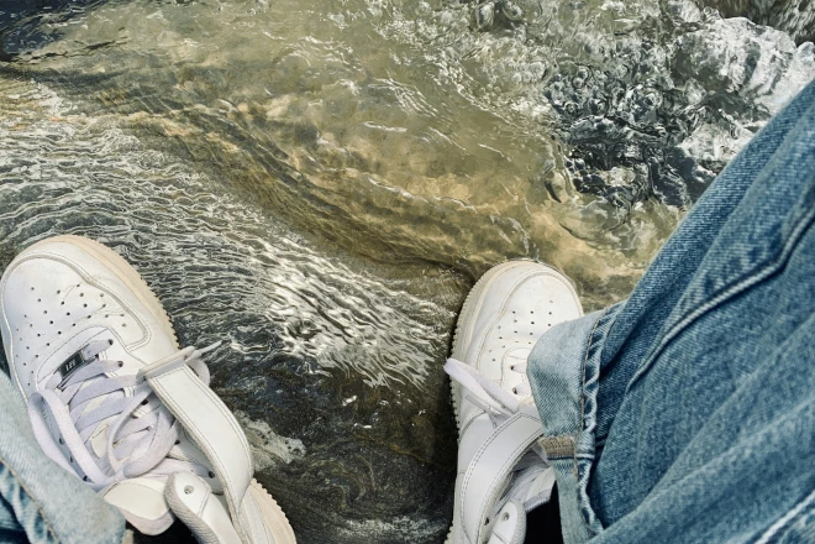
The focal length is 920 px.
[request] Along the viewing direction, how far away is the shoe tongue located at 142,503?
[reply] ~0.61 m
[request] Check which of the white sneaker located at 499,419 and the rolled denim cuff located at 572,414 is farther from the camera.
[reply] the white sneaker
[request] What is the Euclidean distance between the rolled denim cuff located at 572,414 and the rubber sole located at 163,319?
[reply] ~0.35 m
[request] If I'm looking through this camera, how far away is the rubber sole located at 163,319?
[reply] ~0.73 m
